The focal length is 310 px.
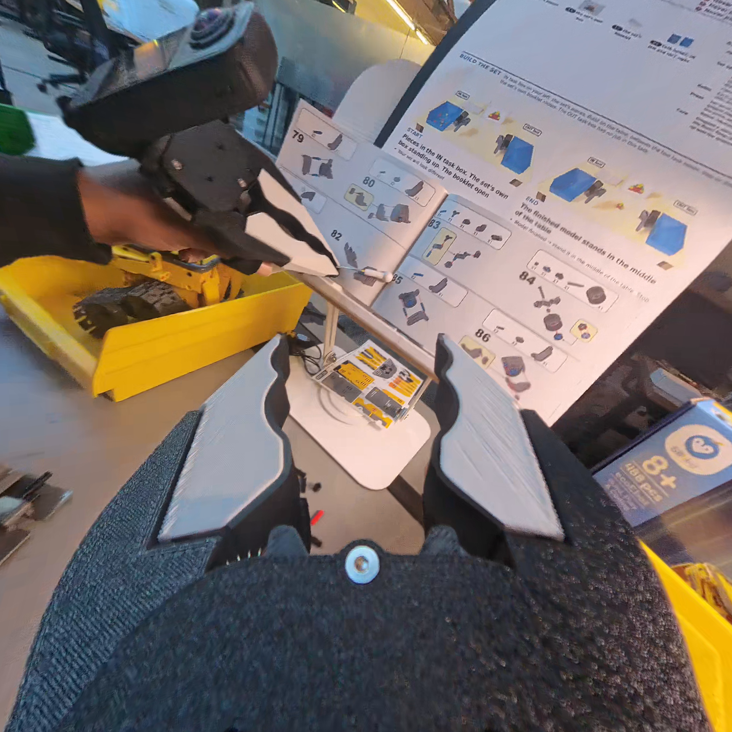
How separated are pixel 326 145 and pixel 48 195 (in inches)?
9.11

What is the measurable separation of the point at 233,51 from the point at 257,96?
0.059 feet

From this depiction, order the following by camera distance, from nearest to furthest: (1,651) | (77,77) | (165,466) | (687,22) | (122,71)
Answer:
1. (165,466)
2. (122,71)
3. (1,651)
4. (687,22)
5. (77,77)

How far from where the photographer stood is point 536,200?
0.262 metres

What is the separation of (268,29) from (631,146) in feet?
0.907

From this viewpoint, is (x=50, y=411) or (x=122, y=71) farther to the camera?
(x=50, y=411)

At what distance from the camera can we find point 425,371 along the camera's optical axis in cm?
28.0

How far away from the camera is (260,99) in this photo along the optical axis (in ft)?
0.495

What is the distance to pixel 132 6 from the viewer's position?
8.460 ft

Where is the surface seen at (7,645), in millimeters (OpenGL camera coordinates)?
(-207, -161, -177)

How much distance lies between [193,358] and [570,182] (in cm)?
40.7

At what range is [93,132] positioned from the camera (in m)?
0.171

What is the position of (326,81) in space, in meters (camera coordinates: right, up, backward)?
(-0.521, 3.760, -4.051)

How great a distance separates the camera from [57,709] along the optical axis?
0.040m

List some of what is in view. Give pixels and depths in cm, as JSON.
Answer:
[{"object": "white stand", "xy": [356, 447], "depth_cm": 37.7}, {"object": "yellow tracked model", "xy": [150, 288], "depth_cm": 32.5}, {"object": "booklet", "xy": [396, 246], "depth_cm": 28.9}, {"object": "blue box", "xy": [665, 463], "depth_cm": 31.0}, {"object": "pin", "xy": [374, 273], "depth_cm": 28.9}, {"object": "yellow bin", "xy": [178, 348], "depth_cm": 32.0}]

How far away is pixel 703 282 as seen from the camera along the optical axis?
1.064 m

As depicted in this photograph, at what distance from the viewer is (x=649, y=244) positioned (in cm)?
23.7

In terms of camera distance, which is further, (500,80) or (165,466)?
(500,80)
